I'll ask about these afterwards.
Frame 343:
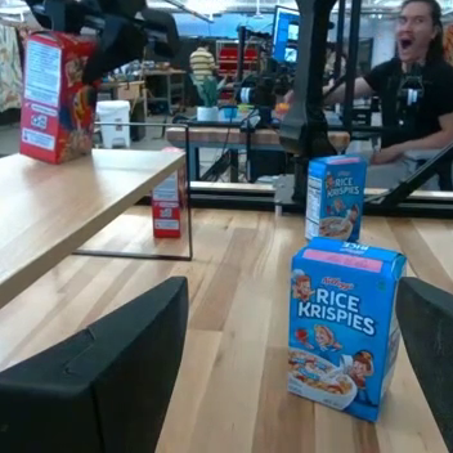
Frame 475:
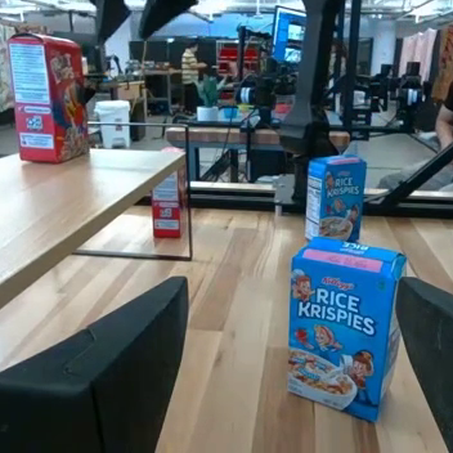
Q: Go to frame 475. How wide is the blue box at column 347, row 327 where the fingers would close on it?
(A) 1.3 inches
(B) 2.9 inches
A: (B) 2.9 inches
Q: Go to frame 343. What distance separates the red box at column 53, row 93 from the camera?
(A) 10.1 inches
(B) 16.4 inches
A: (B) 16.4 inches
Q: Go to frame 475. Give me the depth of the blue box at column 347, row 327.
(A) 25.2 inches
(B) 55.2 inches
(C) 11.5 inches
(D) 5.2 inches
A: (C) 11.5 inches
